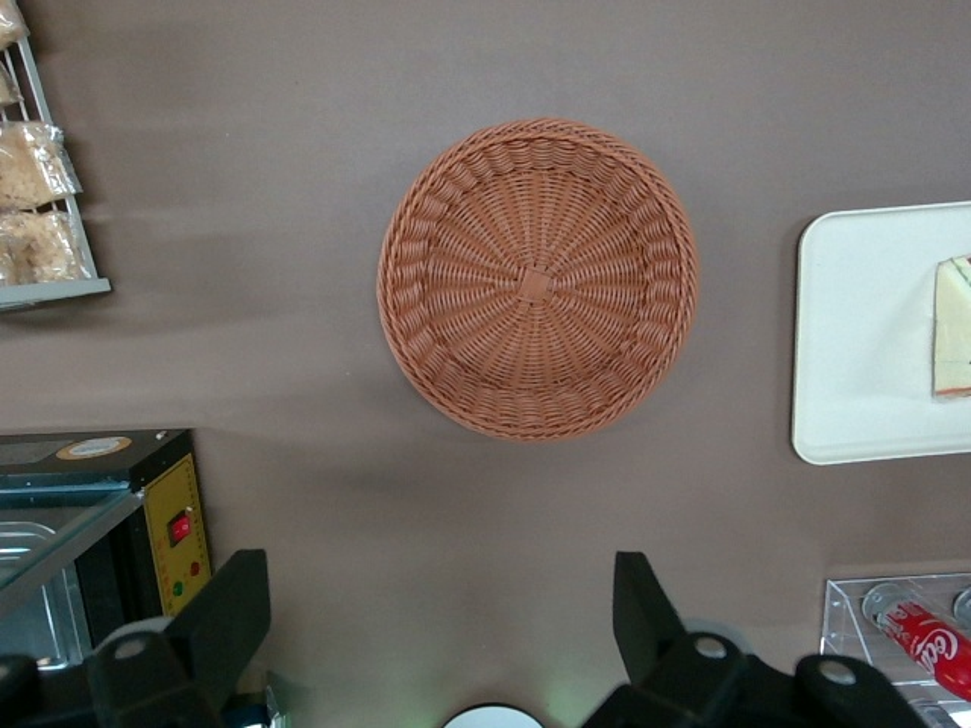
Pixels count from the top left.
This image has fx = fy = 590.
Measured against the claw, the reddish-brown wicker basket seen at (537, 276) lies right.
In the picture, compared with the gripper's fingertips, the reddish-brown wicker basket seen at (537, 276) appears higher.
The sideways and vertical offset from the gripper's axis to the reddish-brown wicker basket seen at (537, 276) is 6.2 cm to the right and 7.5 cm up.
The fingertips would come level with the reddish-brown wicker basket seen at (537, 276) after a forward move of 43.0 cm.
